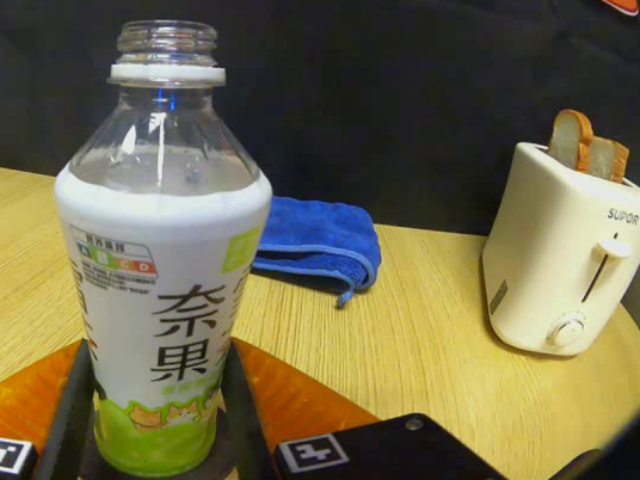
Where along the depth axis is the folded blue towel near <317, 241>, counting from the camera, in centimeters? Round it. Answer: 34cm
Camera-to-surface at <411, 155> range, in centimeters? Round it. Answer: 39cm
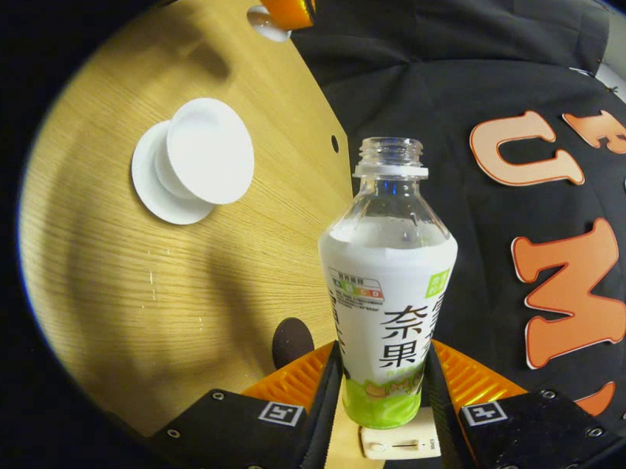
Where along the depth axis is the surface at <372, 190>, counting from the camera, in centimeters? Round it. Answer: 9cm
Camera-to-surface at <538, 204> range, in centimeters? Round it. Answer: 38cm
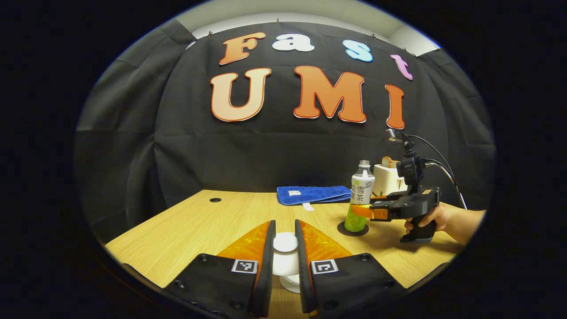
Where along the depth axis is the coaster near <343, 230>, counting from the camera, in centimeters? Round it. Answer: 35cm
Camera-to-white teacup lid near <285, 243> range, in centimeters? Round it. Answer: 10cm
